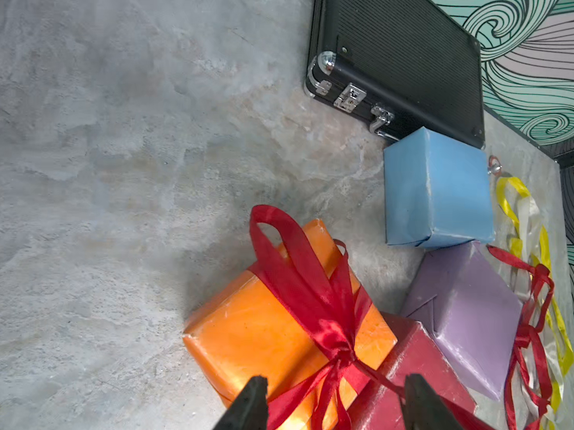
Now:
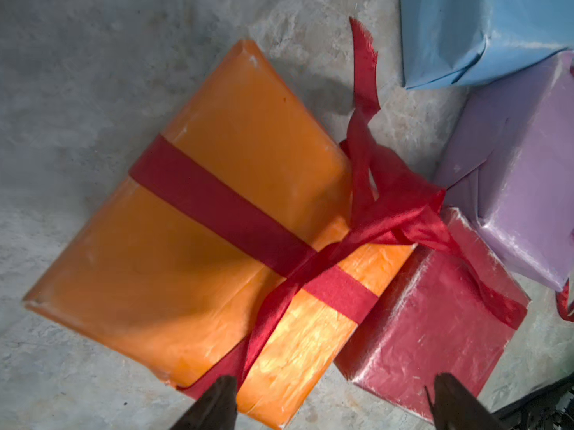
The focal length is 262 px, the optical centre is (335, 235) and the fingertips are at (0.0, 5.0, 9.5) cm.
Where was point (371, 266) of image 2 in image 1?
[369, 351]
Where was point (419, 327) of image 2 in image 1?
[397, 407]
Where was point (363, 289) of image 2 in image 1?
[362, 366]
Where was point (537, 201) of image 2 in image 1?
[471, 326]
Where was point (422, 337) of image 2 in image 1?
[399, 418]
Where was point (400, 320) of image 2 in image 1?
[384, 398]
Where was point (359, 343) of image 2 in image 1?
[356, 411]
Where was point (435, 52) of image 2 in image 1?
[405, 230]
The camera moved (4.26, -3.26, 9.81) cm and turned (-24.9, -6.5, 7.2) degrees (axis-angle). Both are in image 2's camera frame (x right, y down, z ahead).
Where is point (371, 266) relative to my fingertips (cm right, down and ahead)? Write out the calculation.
In image 1: (369, 351)
Lens distortion: small, but non-square pixels can throw off triangulation
Depth ≈ 15.4 cm
Right of the camera = (x - centre x) * depth / focal length = (371 - 335) * 15.4 / 262 = 2.1 cm
Down from the camera = (y - centre y) * depth / focal length = (266 - 235) * 15.4 / 262 = 1.8 cm
From the fingertips = (right, down, depth) - fingertips = (2.1, 1.8, 15.4) - (0.0, 5.0, 9.5) = (2.1, -3.2, 5.9) cm
If I closed now, would that point be between the fingertips? no
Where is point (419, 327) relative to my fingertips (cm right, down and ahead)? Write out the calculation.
In image 1: (397, 407)
Lens distortion: small, but non-square pixels can throw off triangulation
Depth ≈ 18.2 cm
Right of the camera ≈ 5.9 cm
Down from the camera ≈ 6.0 cm
From the fingertips = (right, down, depth) - fingertips = (5.9, 6.0, 18.2) - (0.0, 5.0, 9.5) = (5.9, 1.0, 8.7) cm
If I closed now, would that point be between the fingertips? no
